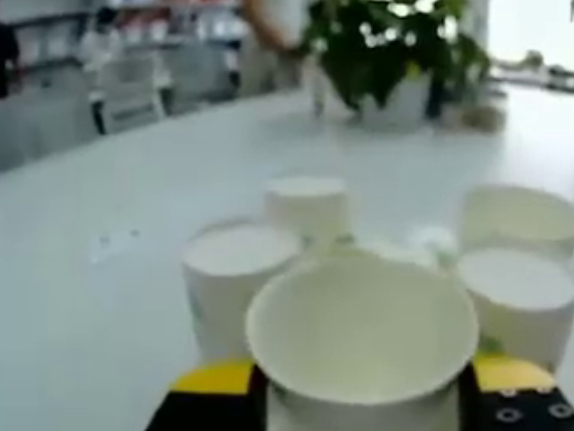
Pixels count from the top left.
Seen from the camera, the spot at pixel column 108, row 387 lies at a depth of 0.182 m.
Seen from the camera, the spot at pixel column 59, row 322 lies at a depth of 0.233 m.
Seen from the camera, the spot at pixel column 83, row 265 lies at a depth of 0.306 m.
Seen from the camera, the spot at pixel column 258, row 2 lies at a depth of 1.299 m.
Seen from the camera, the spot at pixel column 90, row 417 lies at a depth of 0.161 m.
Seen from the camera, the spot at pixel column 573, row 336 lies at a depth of 0.174 m.
